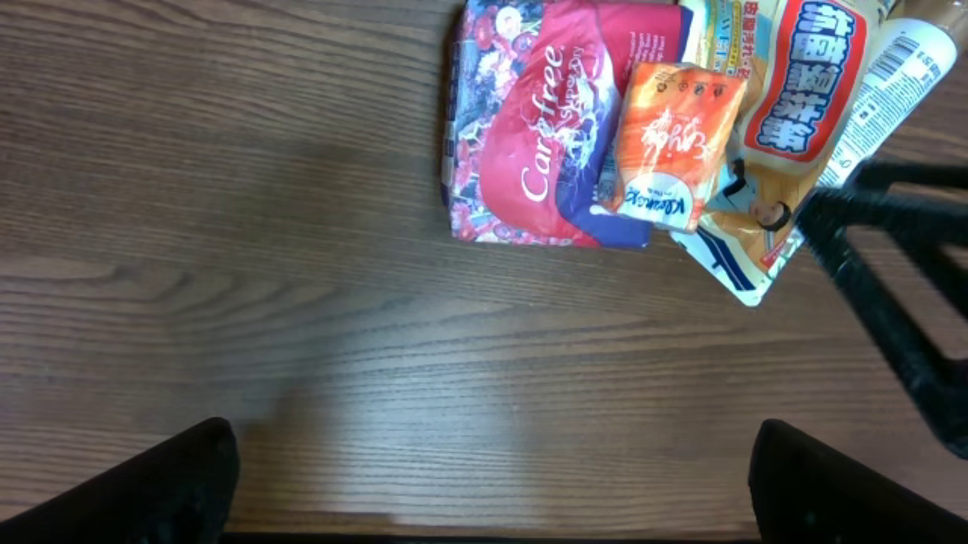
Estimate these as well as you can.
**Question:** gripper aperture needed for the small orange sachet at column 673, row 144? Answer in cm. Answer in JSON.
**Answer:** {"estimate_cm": 5.1}

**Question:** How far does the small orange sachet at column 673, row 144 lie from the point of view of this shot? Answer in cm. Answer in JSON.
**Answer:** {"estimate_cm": 23.2}

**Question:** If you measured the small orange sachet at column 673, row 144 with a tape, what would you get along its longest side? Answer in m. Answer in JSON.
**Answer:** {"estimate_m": 0.074}

